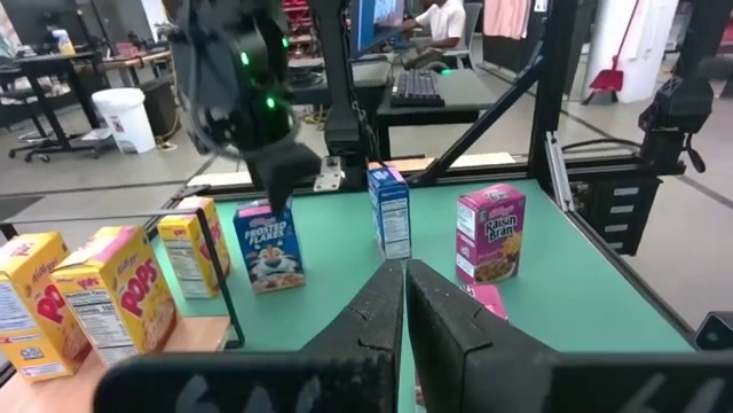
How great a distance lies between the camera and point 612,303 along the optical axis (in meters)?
0.441

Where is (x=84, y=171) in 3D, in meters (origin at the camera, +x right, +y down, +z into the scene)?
(-2.703, -0.363, 3.472)

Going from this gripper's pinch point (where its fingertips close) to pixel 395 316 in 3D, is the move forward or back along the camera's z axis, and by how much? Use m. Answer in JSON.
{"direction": "back", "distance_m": 0.039}

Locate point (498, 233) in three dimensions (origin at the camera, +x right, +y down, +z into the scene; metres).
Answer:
(0.157, 0.029, 0.452)

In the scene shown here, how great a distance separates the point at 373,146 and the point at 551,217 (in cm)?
33.7

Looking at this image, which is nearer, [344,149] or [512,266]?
[512,266]

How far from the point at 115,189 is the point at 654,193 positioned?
3.559 m

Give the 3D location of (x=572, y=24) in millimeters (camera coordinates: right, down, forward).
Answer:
(329, -301, 596)

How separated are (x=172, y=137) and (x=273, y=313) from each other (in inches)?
171.95

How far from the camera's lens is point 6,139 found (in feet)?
14.407

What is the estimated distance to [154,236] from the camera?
0.654m

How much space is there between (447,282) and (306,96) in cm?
107.7

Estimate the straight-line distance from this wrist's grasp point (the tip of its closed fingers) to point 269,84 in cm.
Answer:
30.8

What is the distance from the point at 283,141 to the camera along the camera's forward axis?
1.268ft

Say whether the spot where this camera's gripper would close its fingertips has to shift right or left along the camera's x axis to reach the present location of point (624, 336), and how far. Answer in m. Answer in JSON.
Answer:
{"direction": "right", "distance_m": 0.265}

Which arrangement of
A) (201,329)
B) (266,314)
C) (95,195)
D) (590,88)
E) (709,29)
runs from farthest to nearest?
(590,88) → (95,195) → (709,29) → (266,314) → (201,329)

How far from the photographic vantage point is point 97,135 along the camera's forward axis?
3973 mm

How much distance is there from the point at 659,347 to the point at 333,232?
0.451 m

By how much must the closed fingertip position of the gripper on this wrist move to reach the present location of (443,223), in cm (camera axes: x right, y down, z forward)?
(11.5, 0.3, 51.8)

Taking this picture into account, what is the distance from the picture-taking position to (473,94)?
1.165 m

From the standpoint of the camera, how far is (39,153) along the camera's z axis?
3.882 m

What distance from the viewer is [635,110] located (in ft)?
11.859

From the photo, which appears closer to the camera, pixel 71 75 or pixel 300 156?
pixel 300 156

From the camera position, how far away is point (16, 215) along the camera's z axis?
9.059ft

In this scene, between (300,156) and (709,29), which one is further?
(709,29)

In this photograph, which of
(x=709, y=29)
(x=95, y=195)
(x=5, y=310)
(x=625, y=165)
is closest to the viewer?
(x=5, y=310)

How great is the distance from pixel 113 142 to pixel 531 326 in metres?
4.705
